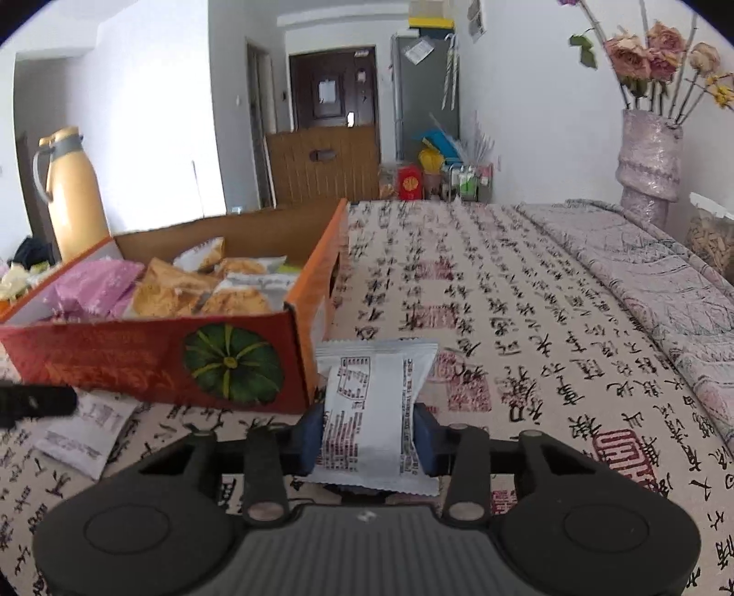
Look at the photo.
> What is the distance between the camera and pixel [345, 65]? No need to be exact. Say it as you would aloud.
three hundred fifty centimetres
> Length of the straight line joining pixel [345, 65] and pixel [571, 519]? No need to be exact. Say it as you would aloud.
four hundred ninety-six centimetres
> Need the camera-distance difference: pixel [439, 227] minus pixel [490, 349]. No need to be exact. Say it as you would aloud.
twenty-five centimetres
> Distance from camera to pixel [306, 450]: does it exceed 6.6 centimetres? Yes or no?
yes
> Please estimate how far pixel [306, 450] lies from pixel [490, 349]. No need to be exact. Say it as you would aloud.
seventeen centimetres
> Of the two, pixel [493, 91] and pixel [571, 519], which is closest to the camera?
pixel [571, 519]
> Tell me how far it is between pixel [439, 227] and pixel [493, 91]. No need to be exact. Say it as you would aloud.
one hundred sixty-six centimetres
